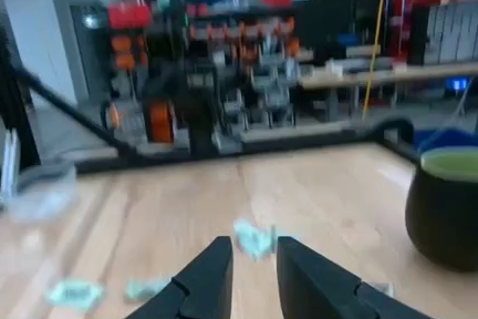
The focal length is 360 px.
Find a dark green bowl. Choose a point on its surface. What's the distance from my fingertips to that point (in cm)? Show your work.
Where the fingertips would meet: at (249, 249), depth ≈ 10.9 cm
Dark green bowl: at (467, 208), depth ≈ 32.1 cm
Forward = object depth - fingertip depth = 32.1 - 10.9 = 21.2 cm
Right of the fingertips ≈ 21.8 cm
Down from the fingertips ≈ 0.0 cm
Straight-line distance = √(forward² + right² + down²) = √(21.2² + 21.8² + 0.0²) = 30.4 cm
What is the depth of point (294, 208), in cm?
52.3
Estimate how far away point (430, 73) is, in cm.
205.9
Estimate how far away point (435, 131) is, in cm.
275.1
